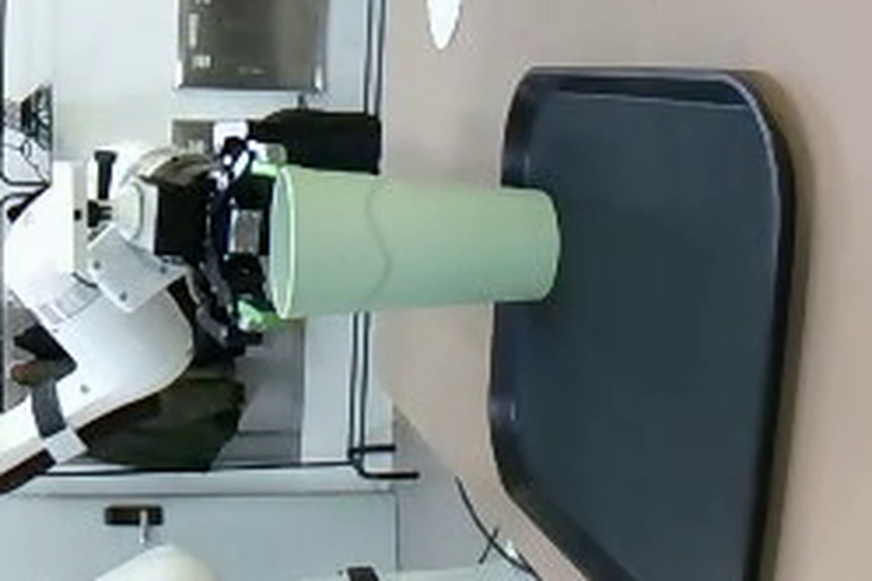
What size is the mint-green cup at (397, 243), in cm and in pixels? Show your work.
True span ≈ 16.5 cm
Endpoints: (271, 243), (558, 243)
Apparent span = 558 - 271 = 287 px
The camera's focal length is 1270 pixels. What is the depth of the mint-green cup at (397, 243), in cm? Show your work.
Depth = focal length * true span / apparent span = 1270 * 16.5 / 287 = 73.0 cm
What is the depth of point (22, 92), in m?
4.151
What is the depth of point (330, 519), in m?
4.619
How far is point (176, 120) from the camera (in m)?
4.313
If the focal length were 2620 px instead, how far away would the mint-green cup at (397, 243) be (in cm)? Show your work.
Depth = focal length * true span / apparent span = 2620 * 16.5 / 287 = 150.6 cm
